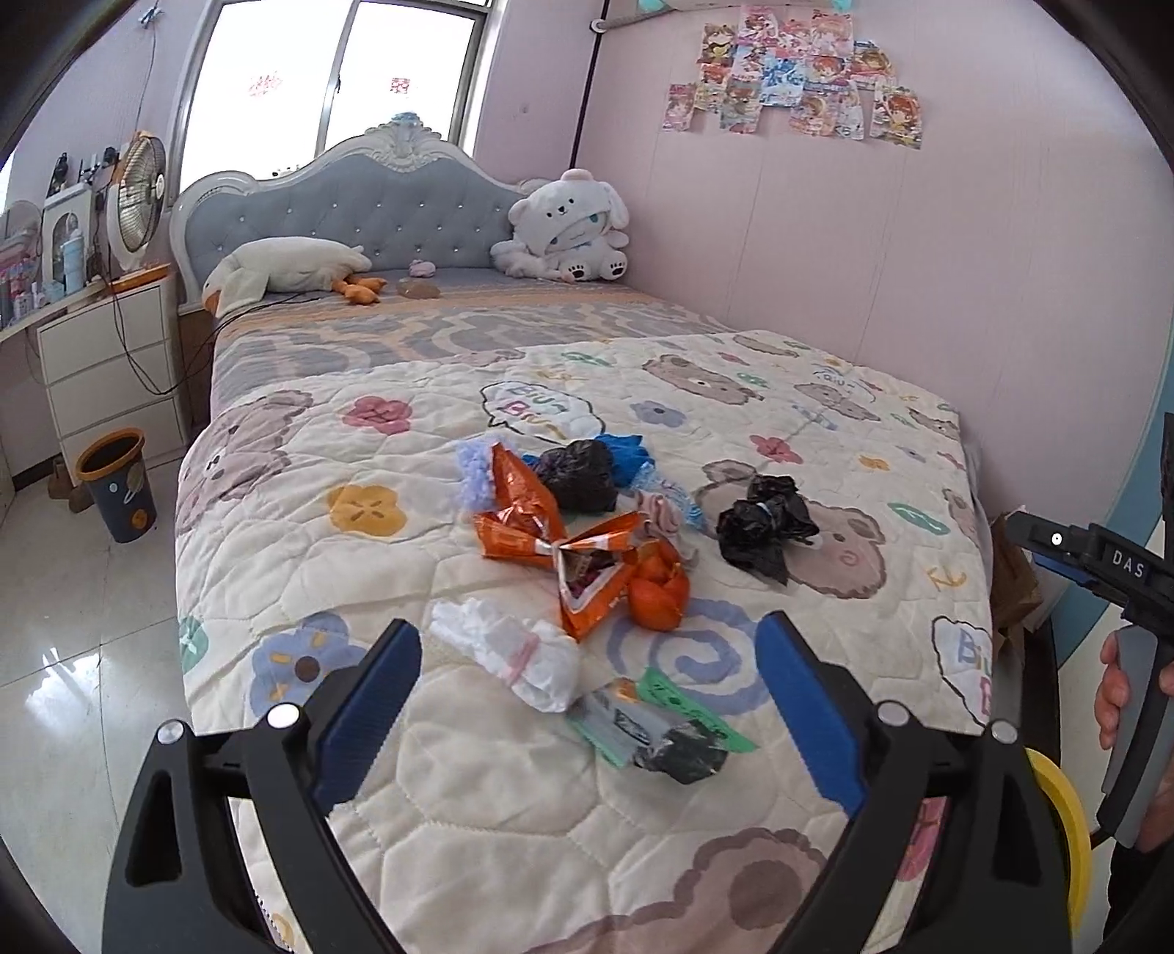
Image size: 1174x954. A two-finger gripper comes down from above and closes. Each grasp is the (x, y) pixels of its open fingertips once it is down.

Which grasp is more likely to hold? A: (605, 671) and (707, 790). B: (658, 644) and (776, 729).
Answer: A

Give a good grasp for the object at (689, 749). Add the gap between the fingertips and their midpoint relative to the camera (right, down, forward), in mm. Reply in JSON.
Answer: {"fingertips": [[606, 669], [737, 782]], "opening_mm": 89, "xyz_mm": [39, 108, 195]}

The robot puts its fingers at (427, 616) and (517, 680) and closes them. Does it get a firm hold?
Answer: No

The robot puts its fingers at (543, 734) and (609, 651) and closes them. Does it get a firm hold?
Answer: No

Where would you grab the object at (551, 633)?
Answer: [[475, 683], [549, 610]]

